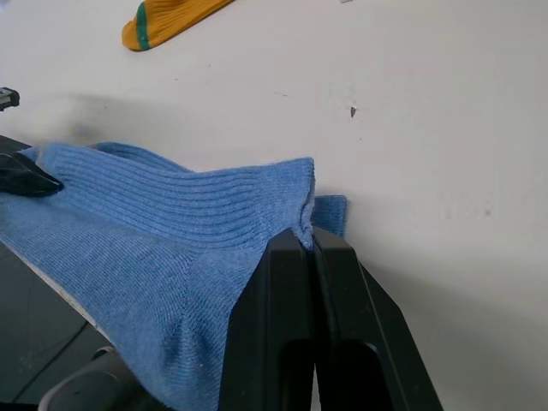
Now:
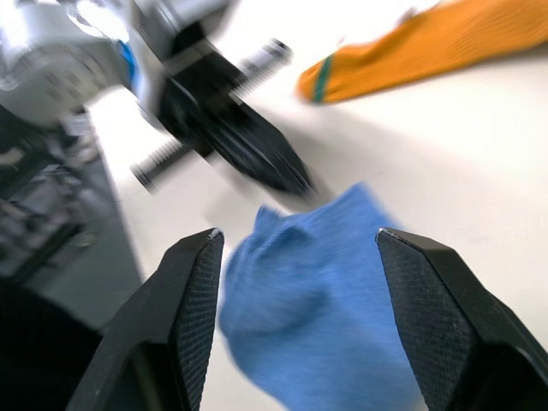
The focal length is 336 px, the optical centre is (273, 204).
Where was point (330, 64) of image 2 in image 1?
[144, 10]
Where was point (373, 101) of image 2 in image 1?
[191, 32]
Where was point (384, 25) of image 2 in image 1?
out of view
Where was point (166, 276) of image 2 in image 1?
on the gripper
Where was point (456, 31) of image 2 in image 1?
out of view
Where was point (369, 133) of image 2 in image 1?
[192, 56]
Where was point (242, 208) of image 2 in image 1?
hidden
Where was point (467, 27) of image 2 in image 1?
out of view
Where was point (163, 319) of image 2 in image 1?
on the gripper
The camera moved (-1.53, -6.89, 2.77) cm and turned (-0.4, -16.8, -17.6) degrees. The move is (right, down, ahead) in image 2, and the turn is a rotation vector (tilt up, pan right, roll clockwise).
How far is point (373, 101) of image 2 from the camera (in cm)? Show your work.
Same point in image 1: (191, 32)
Lens distortion: small
Without the rotation = (191, 32) rotated by (0.4, 16.8, 17.6) degrees = (345, 28)
Shift in y = 28 − 101 = -73 px
Pixels from centre = 28 − 204 = -176 px
Depth = (focal length × move down − pixels from centre × move ahead) ÷ shift = (336 × (-6.89) − (-176) × 2.77) ÷ (-73) = (-2315.04 − (-487.52)) ÷ (-73) = -1827.52 ÷ (-73) = 25.0 cm
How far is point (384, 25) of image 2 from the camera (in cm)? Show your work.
Same point in image 1: out of view, so can't triangulate
Depth by eye ≈ 26.8 cm
